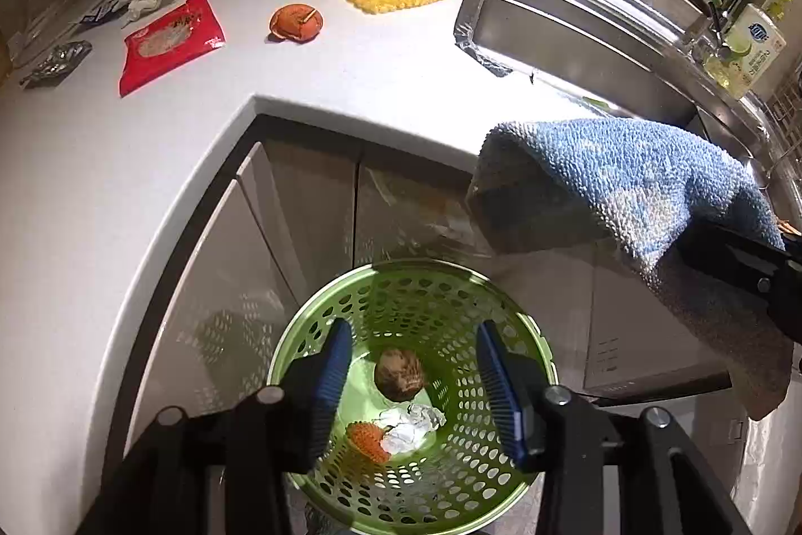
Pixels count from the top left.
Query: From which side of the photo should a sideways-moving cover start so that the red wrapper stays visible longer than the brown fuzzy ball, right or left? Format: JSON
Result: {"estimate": "right"}
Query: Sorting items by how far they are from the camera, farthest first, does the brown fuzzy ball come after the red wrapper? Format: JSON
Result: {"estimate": "no"}
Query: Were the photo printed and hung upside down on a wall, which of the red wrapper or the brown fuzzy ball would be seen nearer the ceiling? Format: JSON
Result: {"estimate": "the brown fuzzy ball"}
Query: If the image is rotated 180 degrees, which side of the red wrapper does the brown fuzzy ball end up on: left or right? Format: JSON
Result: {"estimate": "left"}
